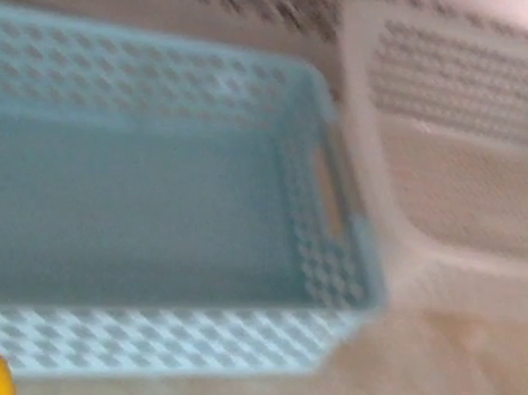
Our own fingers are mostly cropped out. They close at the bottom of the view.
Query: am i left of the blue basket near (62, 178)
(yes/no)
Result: No.
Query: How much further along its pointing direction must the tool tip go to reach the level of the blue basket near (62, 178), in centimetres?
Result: Approx. 28.1 centimetres.
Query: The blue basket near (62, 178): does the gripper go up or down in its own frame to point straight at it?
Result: Down.
